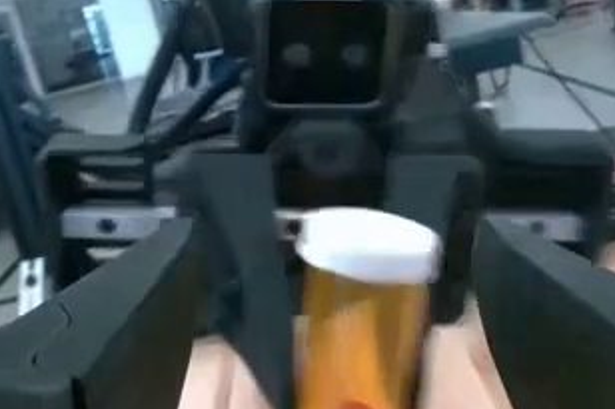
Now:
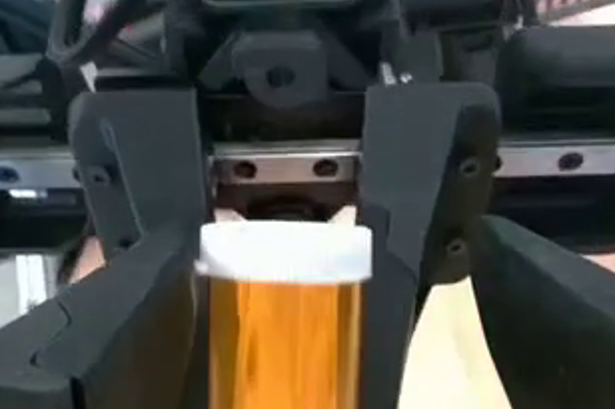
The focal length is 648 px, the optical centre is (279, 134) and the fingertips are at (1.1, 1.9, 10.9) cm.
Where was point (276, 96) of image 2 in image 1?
[321, 169]
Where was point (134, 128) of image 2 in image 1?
[227, 179]
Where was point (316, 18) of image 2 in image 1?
[347, 124]
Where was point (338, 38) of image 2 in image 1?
[365, 131]
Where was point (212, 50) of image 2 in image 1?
[271, 143]
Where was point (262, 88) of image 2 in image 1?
[312, 161]
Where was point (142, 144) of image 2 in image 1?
[232, 191]
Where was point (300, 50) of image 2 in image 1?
[341, 134]
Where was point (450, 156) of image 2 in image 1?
[451, 210]
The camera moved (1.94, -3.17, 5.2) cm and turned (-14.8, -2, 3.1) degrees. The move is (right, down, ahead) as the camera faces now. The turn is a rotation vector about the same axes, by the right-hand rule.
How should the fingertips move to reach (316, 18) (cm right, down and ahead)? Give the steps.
Match in image 1: (347, 124)
Lens distortion: small
Corrected for the turn = (347, 124) rotated by (14.8, 2, -3.1) degrees = (368, -53)
Shift in y = -53 - 18 = -71 px
Pixels from centre = -53 - 134 = -187 px
Depth = (focal length × move down - pixels from centre × move ahead) / shift = (648 × (-3.17) - (-187) × 5.2) / (-71) = (-2054.16 - (-972.4)) / (-71) = -1081.76 / (-71) = 15.2 cm
Right of the camera = (x - centre x) × depth / focal length = (316 - 279) × 15.2 / 648 = 0.9 cm
Down from the camera = (y - centre y) × depth / focal length = (18 - 134) × 15.2 / 648 = -2.7 cm
Offset = (right, down, depth) - fingertips = (0.9, -2.7, 15.2) - (1.1, 1.9, 10.9) = (-0.2, -4.6, 4.3) cm
Would closing now pinch that exact spot? no
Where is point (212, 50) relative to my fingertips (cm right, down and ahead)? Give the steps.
Match in image 1: (271, 143)
Lens distortion: small
Corrected for the turn = (271, 143) rotated by (14.8, 2, -3.1) degrees = (290, -28)
Shift in x = 290 - 212 = 78 px
Pixels from centre = 290 - 279 = 11 px
Depth = (focal length × move right - pixels from centre × move ahead) / shift = (648 × 1.94 - 11 × 5.2) / 78 = (1257.12 - 57.2) / 78 = 1199.92 / 78 = 15.4 cm
Right of the camera = (x - centre x) × depth / focal length = (212 - 279) × 15.4 / 648 = -1.6 cm
Down from the camera = (y - centre y) × depth / focal length = (50 - 134) × 15.4 / 648 = -2.0 cm
Offset = (right, down, depth) - fingertips = (-1.6, -2.0, 15.4) - (1.1, 1.9, 10.9) = (-2.7, -3.9, 4.5) cm
Would closing now pinch that exact spot? no
